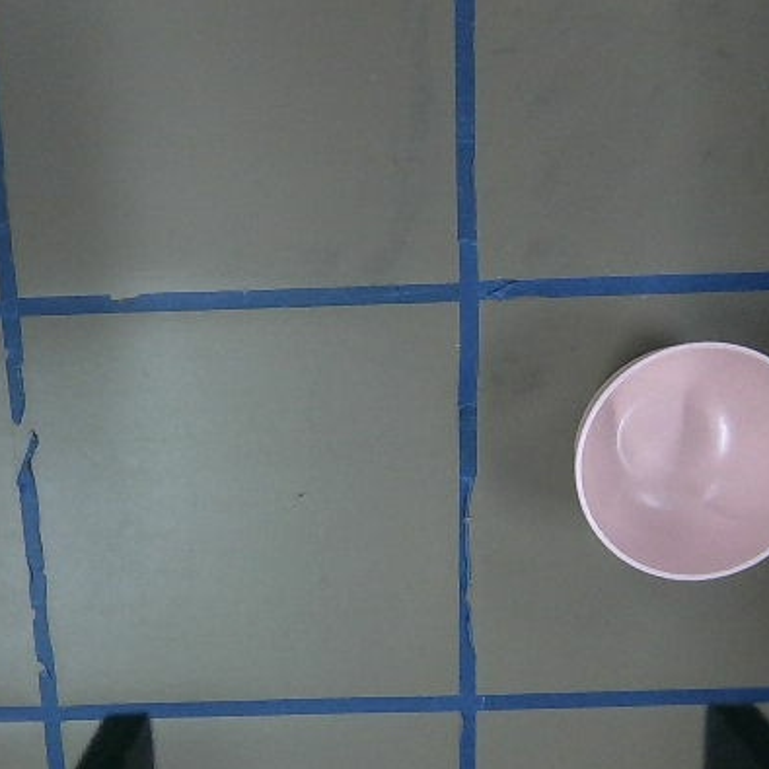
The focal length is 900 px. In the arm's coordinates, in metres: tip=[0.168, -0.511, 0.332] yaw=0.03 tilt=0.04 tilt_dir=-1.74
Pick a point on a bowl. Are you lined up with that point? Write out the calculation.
Bowl: pixel (699, 440)
Spot straight below the gripper: (387, 424)
Gap right in the picture ~ 0.169 m
Gap up in the picture ~ -0.013 m
Picture right, in the arm's axes = (cos(yaw), sin(yaw)) = (cos(0.03), sin(0.03)) = (1.000, 0.030)
Picture up, in the arm's axes = (-sin(yaw), cos(yaw)) = (-0.030, 1.000)
Move = gap right * picture right + gap up * picture up = 0.169 * (1.000, 0.030) + (-0.013) * (-0.030, 1.000) = (0.169, -0.008) m
New position = tip + move = (0.168, -0.511) + (0.169, -0.008) = (0.337, -0.519) m
Length of the move = sqrt(0.169**2 + (-0.008)**2) = 0.169 m
Lined up (within 0.02 m)? 0.169 >= 0.02, so no
